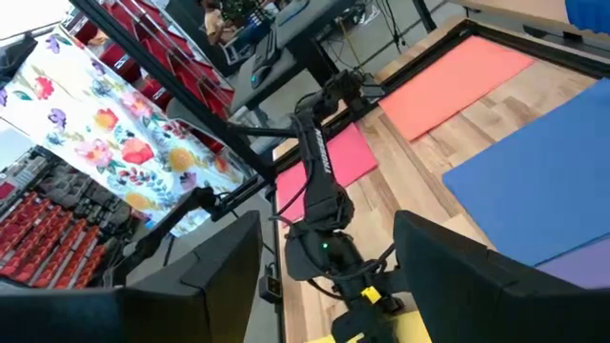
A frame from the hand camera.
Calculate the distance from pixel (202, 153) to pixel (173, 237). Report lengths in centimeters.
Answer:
I get 106.9 centimeters.
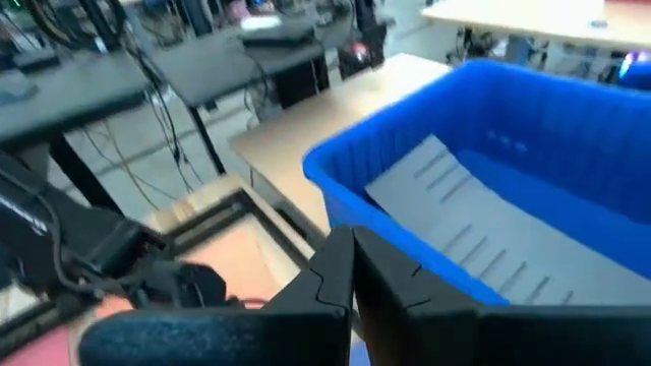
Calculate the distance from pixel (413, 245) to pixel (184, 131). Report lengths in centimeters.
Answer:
I get 241.2 centimeters.
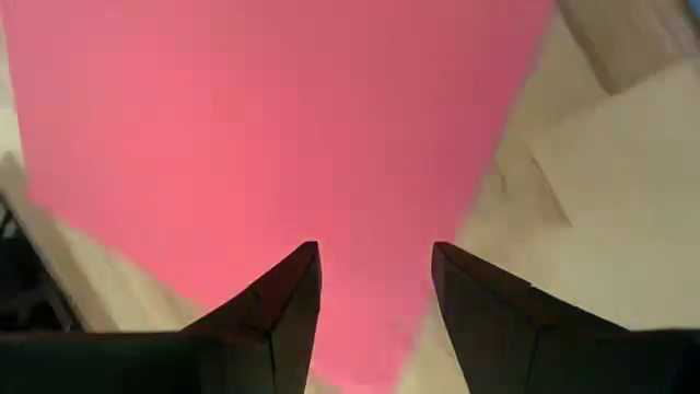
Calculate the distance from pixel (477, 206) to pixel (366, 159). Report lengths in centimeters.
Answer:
I get 4.7 centimeters.
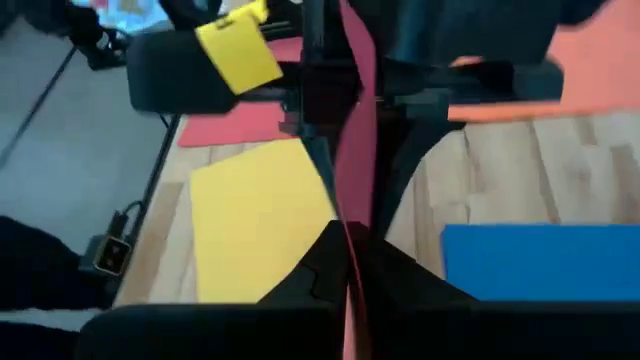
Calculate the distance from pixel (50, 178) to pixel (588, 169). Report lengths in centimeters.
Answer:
I get 225.3 centimeters.
